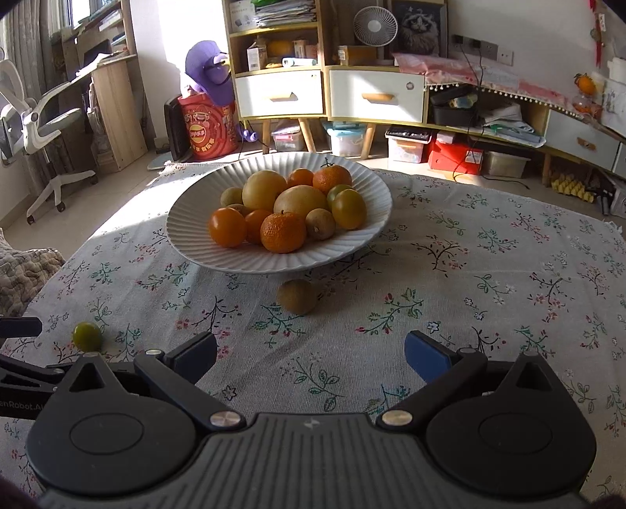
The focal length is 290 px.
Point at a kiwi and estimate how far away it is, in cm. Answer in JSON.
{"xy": [297, 296], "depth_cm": 19.8}
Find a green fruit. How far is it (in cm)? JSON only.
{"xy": [87, 336], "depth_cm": 17.4}
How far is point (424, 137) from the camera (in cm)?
99.2
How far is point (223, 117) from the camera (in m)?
1.20
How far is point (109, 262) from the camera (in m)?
0.26
